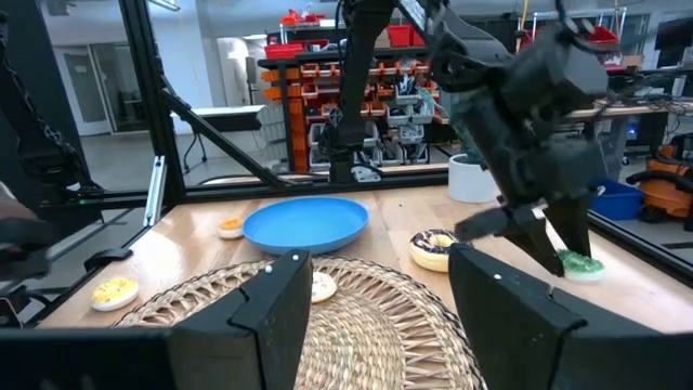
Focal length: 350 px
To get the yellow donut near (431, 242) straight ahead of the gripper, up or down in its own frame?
down
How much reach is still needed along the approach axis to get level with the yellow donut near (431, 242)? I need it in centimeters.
31.4
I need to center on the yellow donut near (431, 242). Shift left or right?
right
